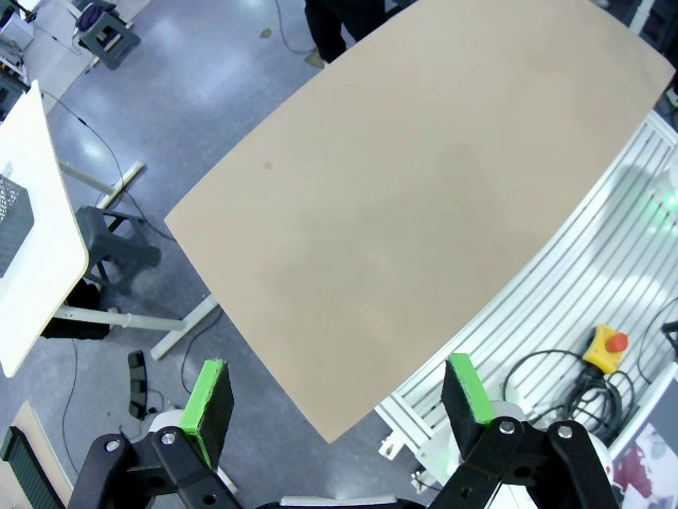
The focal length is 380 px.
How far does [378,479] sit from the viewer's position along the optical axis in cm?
142.9

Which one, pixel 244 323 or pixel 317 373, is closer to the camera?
pixel 317 373

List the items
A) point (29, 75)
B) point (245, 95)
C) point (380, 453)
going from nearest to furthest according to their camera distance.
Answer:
point (380, 453), point (245, 95), point (29, 75)

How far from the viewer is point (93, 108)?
226.6 cm

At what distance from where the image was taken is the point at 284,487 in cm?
151.0

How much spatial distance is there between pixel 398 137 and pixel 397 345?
39.5 cm

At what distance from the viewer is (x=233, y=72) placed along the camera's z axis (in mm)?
1998

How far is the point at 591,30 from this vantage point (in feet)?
2.209

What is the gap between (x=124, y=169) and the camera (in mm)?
2052

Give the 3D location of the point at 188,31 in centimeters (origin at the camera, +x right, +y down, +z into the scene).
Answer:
(-103.2, -159.3, 219.3)

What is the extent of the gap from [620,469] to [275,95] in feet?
6.800

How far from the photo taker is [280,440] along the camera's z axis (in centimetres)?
155.8

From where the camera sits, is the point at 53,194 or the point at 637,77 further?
the point at 53,194

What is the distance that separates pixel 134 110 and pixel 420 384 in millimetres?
2387

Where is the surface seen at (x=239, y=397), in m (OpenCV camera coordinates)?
(-0.441, 0.614, 1.639)

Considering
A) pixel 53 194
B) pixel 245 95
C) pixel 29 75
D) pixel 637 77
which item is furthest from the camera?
pixel 29 75

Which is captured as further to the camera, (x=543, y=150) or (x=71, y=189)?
(x=71, y=189)

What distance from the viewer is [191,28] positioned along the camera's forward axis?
7.201 feet

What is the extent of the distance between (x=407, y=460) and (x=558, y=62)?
1.477 m

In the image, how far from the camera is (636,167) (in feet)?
2.359

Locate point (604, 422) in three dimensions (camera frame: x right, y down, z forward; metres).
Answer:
(0.569, 0.342, 0.627)

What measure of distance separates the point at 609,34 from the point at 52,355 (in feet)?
9.982

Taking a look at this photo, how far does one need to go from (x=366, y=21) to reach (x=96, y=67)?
247.0 centimetres
